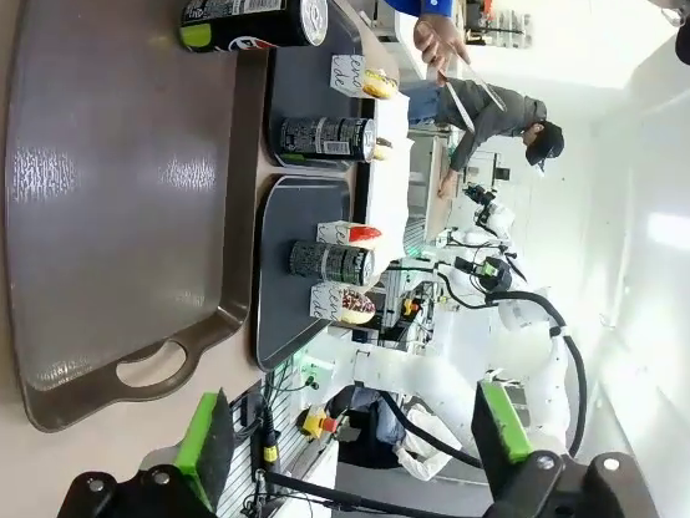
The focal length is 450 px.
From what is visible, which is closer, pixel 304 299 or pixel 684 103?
pixel 304 299

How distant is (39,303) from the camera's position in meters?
0.247

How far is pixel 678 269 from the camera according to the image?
2.519 metres

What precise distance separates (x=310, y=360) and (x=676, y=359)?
2603 mm

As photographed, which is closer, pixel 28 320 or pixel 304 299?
pixel 28 320

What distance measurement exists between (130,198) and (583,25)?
187.01 inches

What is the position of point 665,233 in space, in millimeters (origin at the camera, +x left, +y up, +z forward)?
(-2362, 178, 2737)

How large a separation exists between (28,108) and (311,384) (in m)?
1.026

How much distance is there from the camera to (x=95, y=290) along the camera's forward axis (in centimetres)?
29.7

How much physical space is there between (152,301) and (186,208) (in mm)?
89

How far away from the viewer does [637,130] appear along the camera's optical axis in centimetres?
329.2

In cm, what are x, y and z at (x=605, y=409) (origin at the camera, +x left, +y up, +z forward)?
(-225.4, -129.8, 330.3)

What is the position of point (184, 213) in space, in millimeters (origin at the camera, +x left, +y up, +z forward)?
(144, 41, 390)

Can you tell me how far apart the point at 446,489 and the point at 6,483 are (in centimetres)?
325.9

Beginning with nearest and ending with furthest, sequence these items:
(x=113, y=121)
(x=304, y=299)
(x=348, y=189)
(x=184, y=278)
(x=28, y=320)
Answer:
(x=28, y=320) < (x=113, y=121) < (x=184, y=278) < (x=304, y=299) < (x=348, y=189)

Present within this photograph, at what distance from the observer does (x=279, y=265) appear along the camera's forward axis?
602 millimetres

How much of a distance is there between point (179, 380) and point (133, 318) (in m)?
0.066

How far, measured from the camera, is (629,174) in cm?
341.3

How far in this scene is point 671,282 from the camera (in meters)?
2.583

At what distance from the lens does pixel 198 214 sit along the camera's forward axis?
411mm

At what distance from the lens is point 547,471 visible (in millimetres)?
88

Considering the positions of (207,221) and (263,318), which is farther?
(263,318)

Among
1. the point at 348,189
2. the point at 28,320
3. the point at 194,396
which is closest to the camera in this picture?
the point at 28,320
